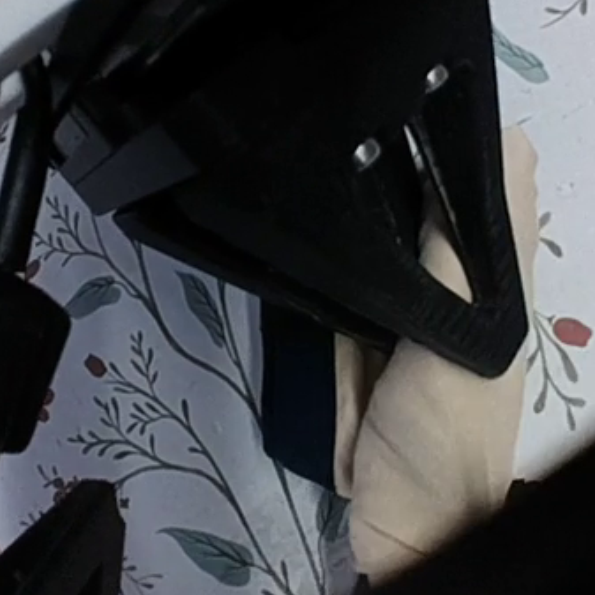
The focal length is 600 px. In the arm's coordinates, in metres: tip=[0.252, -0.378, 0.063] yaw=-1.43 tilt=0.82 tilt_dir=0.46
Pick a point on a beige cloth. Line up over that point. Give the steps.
Beige cloth: pixel (426, 440)
Spot straight below the gripper: (360, 489)
Offset right in the picture ≈ 0.016 m
Offset up in the picture ≈ 0.012 m
Picture right, in the arm's axes = (cos(yaw), sin(yaw)) = (cos(-1.43), sin(-1.43)) = (0.140, -0.990)
Picture up, in the arm's axes = (-sin(yaw), cos(yaw)) = (0.990, 0.140)
Move = offset right * picture right + offset up * picture up = 0.016 * (0.140, -0.990) + 0.012 * (0.990, 0.140) = (0.014, -0.014) m
Target = tip + move = (0.252, -0.378) + (0.014, -0.014) = (0.266, -0.392) m
Distance to move = sqrt(0.014^2 + (-0.014)^2) = 0.01980 m
Lined up before the move (within 0.02 m)? 0.01980 < 0.02, so yes
